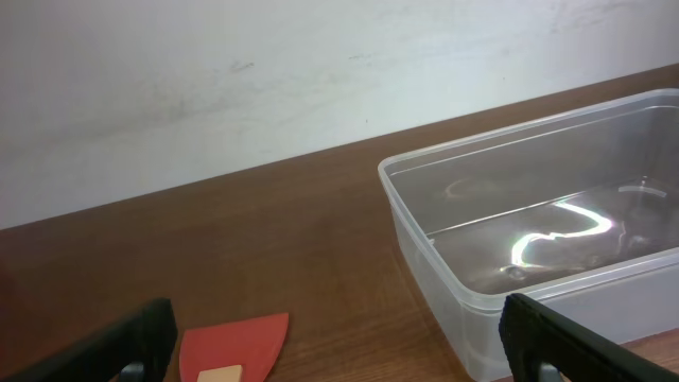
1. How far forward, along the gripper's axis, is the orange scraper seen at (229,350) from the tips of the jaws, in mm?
about 127 mm
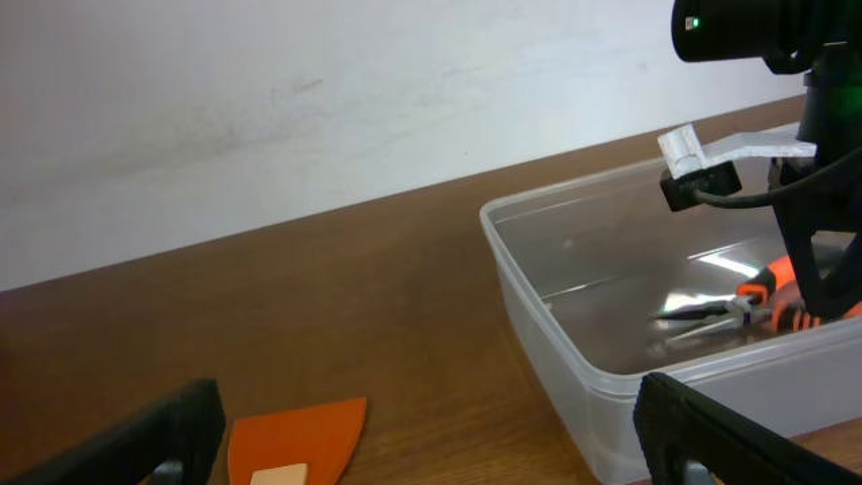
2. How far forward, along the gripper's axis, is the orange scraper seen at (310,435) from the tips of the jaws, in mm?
about 133 mm
